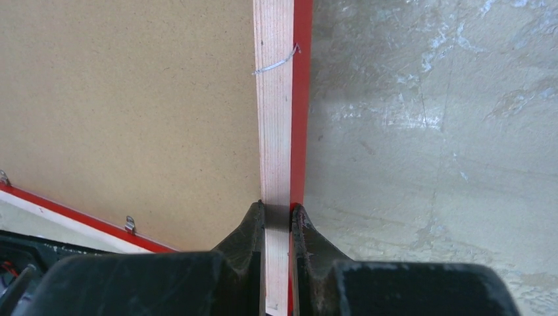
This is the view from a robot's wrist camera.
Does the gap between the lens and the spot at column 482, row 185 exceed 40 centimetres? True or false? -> false
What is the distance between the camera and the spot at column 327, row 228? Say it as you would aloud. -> twenty-six centimetres
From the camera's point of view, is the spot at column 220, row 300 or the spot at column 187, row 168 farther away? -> the spot at column 187, row 168
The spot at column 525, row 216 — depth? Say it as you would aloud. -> twenty-one centimetres
